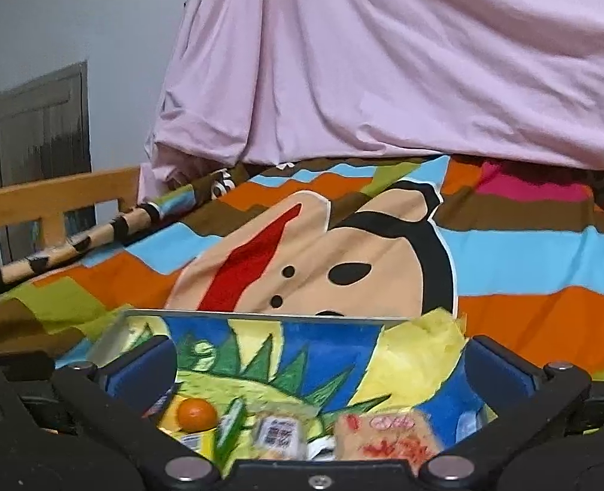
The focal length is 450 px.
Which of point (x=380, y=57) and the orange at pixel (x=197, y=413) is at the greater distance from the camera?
point (x=380, y=57)
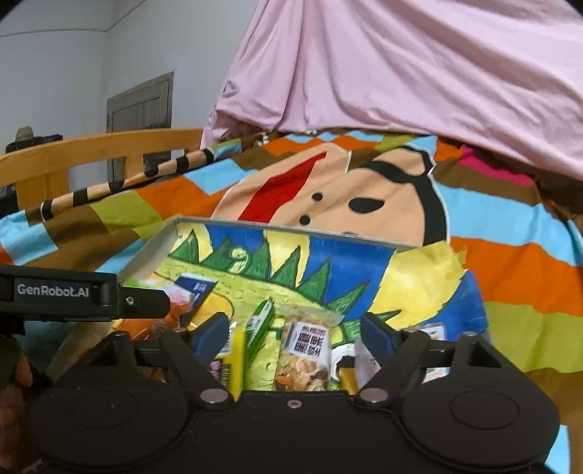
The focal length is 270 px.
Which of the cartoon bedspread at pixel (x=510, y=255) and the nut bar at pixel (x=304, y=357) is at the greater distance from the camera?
the cartoon bedspread
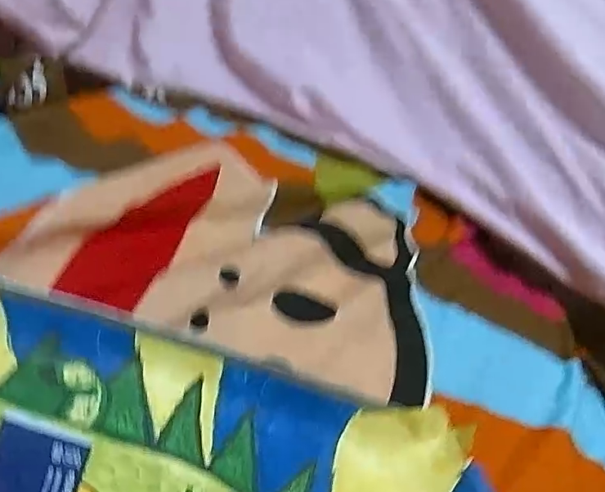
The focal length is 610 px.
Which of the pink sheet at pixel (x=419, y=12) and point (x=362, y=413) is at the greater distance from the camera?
the pink sheet at pixel (x=419, y=12)
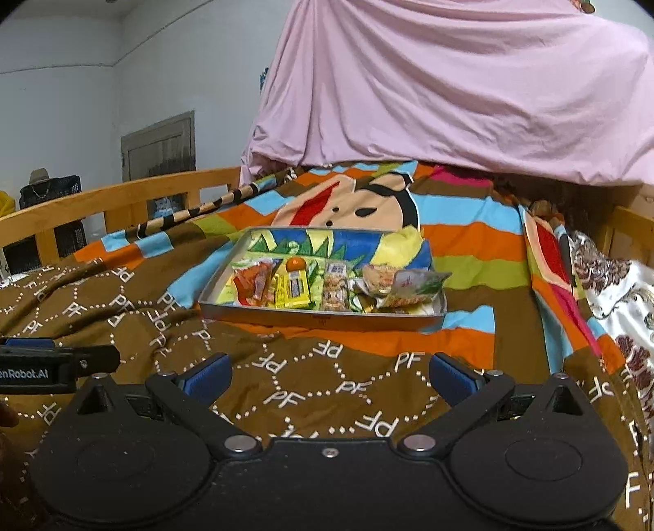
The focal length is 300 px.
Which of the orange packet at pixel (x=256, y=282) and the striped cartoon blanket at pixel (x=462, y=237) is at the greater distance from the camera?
the striped cartoon blanket
